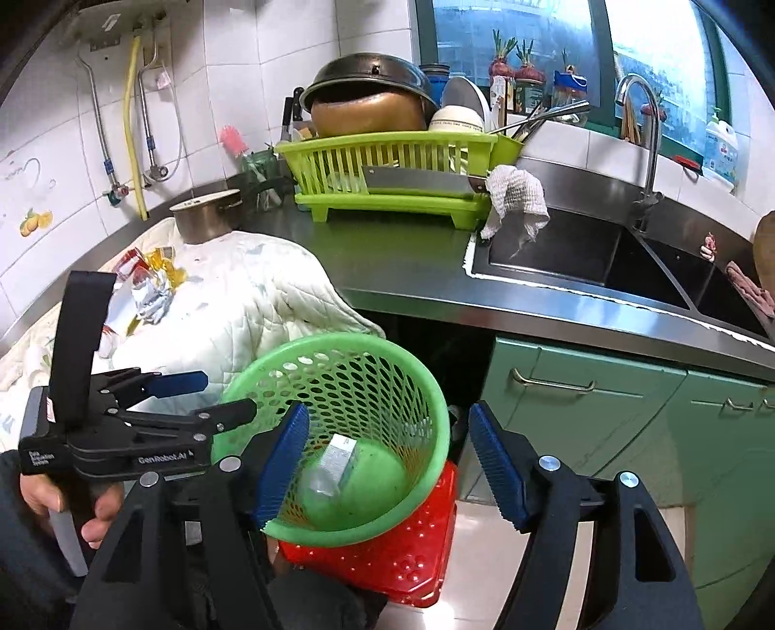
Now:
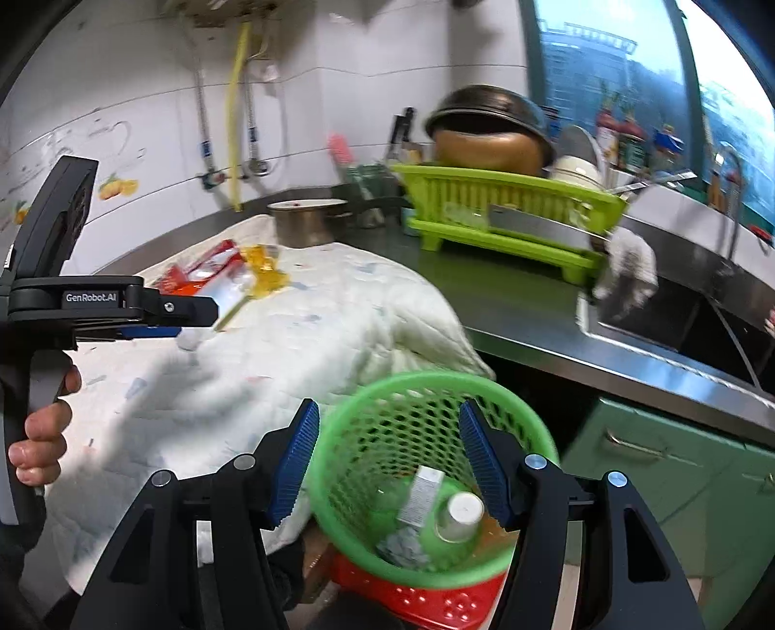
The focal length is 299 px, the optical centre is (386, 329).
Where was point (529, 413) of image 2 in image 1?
[415, 363]
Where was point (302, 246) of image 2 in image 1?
[204, 241]
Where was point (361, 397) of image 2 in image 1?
[252, 371]
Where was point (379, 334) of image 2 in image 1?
[261, 309]
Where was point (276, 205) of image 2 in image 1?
[176, 207]
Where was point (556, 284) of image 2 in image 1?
[449, 233]
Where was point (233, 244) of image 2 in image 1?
[136, 252]
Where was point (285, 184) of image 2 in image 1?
[189, 184]
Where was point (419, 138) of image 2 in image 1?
[307, 115]
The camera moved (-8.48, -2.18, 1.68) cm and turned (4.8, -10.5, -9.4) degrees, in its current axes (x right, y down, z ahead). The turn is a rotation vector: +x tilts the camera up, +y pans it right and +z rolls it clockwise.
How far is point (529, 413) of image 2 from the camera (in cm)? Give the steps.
Match in image 1: (415, 363)
Lens distortion: too large to triangulate
Estimated depth ≈ 32.2 cm
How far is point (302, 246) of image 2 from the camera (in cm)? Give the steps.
Match in image 1: (204, 241)
Lens distortion: too large to triangulate
Estimated depth ≈ 64.1 cm
